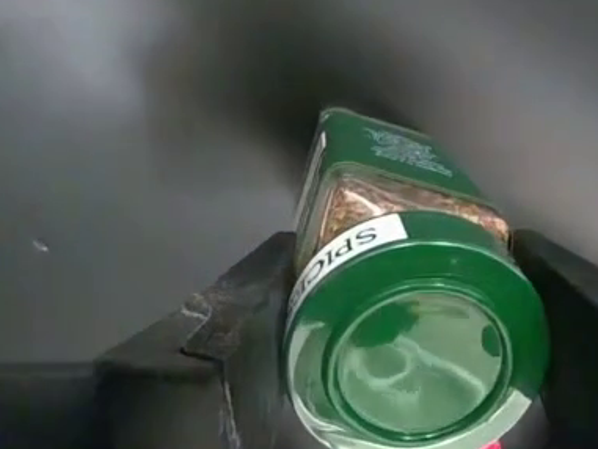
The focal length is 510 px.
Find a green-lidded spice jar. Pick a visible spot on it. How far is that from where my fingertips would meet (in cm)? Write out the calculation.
Where the fingertips would meet: at (415, 255), depth ≈ 10.9 cm
Green-lidded spice jar: at (416, 341), depth ≈ 8.2 cm
Ahead = object depth - fingertip depth = 8.2 - 10.9 = -2.7 cm
Right of the fingertips ≈ -0.2 cm
Down from the fingertips ≈ 0.9 cm
Total distance = √(ahead² + right² + down²) = √((-2.7)² + (-0.2)² + 0.9²) = 2.9 cm
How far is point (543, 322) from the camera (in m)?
0.084
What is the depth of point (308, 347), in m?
0.080
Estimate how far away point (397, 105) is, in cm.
17.8
